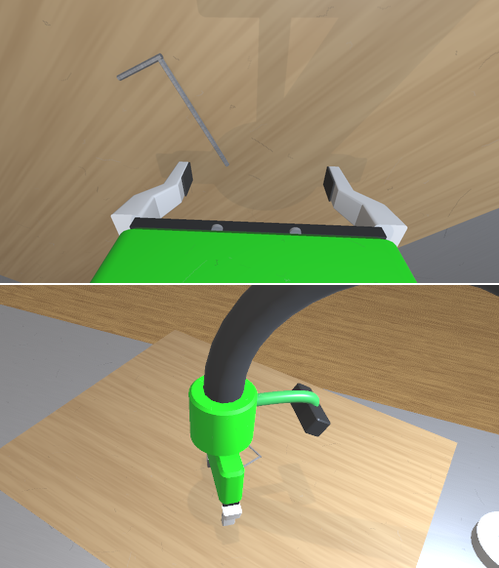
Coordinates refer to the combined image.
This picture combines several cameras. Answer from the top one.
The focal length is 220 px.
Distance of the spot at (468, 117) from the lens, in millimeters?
Roughly 128 millimeters.
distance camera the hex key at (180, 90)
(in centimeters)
Roughly 12.3 centimeters.
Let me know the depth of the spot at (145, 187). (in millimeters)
Roughly 166 millimeters.
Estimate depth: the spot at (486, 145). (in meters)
Roughly 0.137 meters.
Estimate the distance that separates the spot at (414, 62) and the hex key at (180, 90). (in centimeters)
Roughly 12.2 centimeters.
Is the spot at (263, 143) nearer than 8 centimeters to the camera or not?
No.
